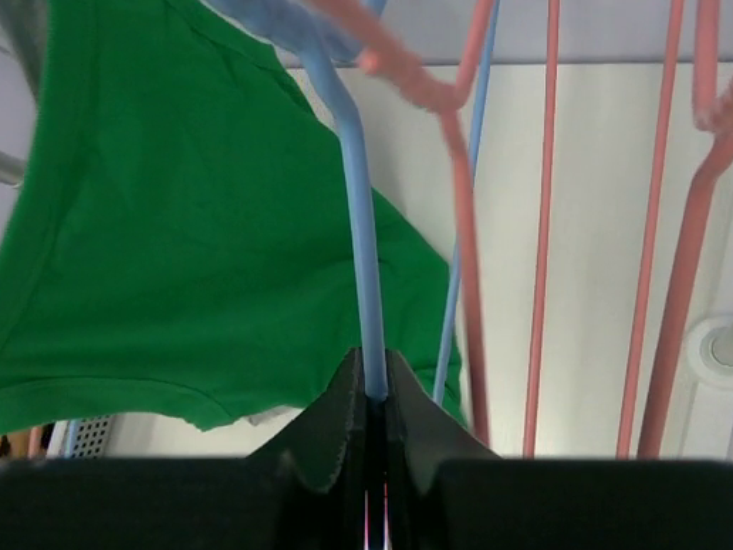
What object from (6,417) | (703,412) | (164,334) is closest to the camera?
(6,417)

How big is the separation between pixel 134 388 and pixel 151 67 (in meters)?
0.18

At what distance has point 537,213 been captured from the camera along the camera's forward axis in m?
0.52

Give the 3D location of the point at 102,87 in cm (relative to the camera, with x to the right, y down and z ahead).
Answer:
(-13.9, -9.9, 29.6)

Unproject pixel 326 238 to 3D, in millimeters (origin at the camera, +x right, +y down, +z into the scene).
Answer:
(-35, -32, 482)

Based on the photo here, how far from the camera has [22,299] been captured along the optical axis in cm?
26.7

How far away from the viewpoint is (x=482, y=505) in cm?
3.2

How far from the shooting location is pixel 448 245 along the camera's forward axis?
549mm

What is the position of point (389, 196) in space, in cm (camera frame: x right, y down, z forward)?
(2.5, -8.2, 58.6)

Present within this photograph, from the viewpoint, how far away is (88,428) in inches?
24.48

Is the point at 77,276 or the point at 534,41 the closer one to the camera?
the point at 77,276

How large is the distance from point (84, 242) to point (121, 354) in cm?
6.5

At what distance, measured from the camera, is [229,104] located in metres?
0.37

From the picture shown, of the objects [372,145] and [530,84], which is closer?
[530,84]

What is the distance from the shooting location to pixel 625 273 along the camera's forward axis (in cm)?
47.7

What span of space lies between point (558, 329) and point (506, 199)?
13.4 cm

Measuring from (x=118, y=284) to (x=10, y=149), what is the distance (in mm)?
602

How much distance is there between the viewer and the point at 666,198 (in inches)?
18.75

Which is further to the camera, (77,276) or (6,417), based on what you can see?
(77,276)

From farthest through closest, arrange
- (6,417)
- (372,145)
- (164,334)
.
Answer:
(372,145), (164,334), (6,417)

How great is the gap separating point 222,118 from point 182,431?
0.40 meters

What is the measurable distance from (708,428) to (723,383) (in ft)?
0.12

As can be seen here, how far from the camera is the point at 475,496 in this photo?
1.26 inches
